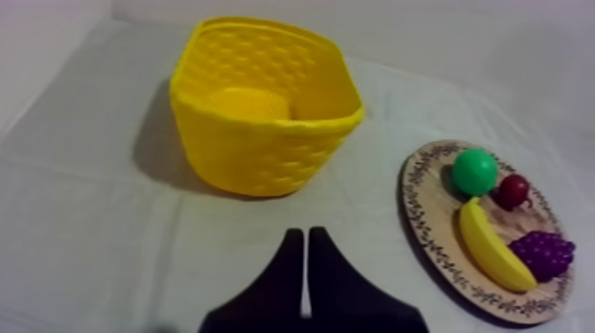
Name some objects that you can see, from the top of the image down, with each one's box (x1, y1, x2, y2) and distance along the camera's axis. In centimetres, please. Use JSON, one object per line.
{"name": "yellow basket", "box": [170, 18, 363, 197], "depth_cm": 48.4}
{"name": "round wooden plate", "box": [400, 140, 573, 324], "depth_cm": 41.9}
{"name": "green ball", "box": [452, 148, 498, 197], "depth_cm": 42.0}
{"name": "red toy cherry", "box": [496, 174, 532, 210], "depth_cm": 43.8}
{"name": "yellow toy banana", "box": [460, 197, 537, 291], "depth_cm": 35.1}
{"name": "purple toy grapes", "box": [509, 231, 576, 283], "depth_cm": 34.0}

